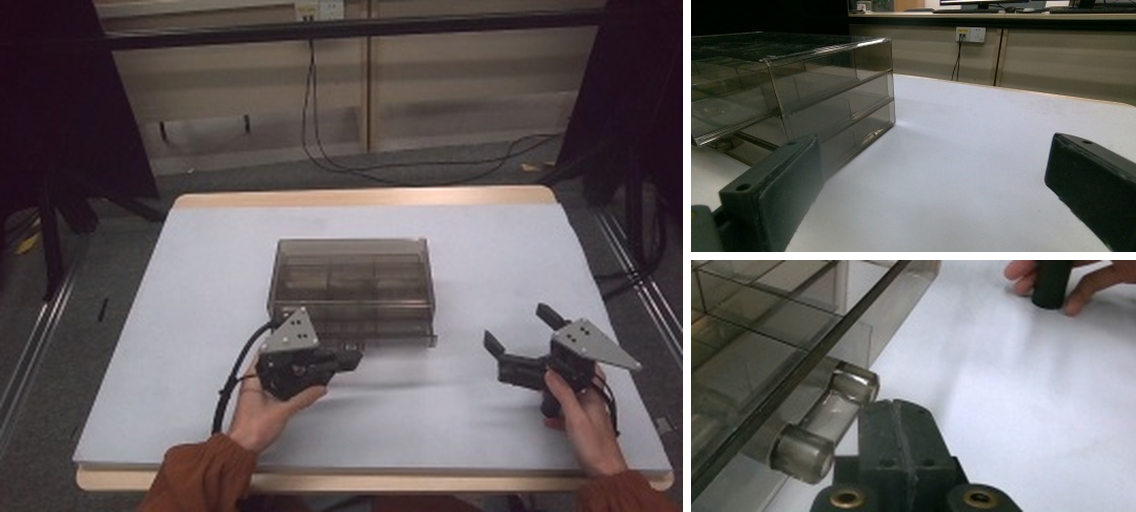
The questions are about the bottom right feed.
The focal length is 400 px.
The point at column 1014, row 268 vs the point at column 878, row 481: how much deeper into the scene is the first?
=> Something like 0.252 metres.
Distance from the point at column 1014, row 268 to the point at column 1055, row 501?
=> I'd say 0.197 metres.
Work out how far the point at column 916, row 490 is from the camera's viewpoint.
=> Roughly 0.076 metres from the viewpoint.
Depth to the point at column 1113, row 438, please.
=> I'd say 0.234 metres.
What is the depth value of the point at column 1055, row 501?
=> I'd say 0.194 metres.
